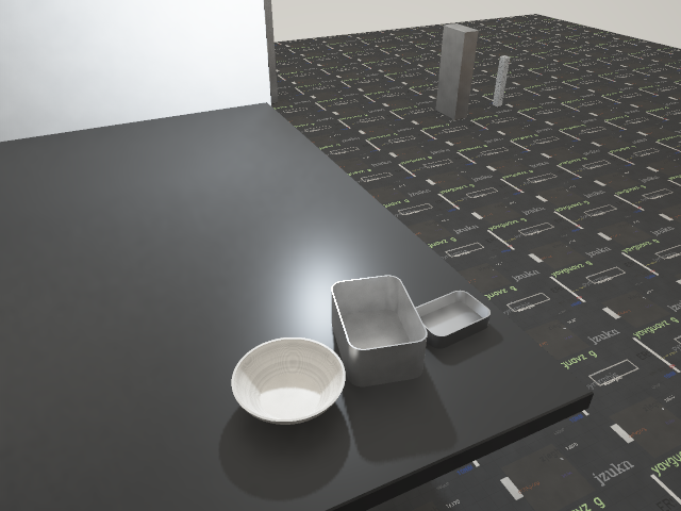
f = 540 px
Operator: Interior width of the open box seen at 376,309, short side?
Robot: 91mm.
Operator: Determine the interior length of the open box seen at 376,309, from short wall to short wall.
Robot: 129mm.
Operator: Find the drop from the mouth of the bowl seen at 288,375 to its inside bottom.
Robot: 32mm.
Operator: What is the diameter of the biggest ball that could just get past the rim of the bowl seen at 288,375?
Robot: 121mm.
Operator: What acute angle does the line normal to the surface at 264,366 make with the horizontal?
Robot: 43°.
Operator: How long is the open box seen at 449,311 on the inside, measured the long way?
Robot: 92mm.
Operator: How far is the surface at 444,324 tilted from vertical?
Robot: 90°.
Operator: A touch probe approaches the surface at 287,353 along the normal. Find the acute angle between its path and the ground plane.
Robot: 40°.
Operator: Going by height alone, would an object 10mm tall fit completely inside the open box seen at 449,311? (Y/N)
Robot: Y.
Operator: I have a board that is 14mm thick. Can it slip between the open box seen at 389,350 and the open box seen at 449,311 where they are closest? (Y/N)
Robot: N.
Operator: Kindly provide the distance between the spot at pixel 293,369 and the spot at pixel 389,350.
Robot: 123mm.
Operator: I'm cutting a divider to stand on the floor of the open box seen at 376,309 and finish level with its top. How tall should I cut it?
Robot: 57mm.
